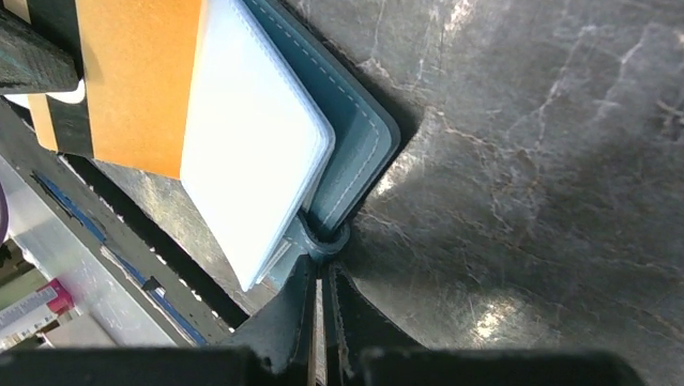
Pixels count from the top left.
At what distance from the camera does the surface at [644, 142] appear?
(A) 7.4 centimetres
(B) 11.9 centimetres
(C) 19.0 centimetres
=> (A) 7.4 centimetres
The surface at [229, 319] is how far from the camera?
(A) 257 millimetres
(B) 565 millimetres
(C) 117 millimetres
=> (A) 257 millimetres
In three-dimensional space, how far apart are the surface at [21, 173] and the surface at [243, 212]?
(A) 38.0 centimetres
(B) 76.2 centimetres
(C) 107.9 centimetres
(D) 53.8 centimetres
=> (A) 38.0 centimetres
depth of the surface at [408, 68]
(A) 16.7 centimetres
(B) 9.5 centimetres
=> (B) 9.5 centimetres
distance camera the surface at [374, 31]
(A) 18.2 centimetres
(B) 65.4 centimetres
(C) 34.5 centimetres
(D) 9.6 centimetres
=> (D) 9.6 centimetres
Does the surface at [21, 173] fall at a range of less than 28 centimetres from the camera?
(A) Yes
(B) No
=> (B) No
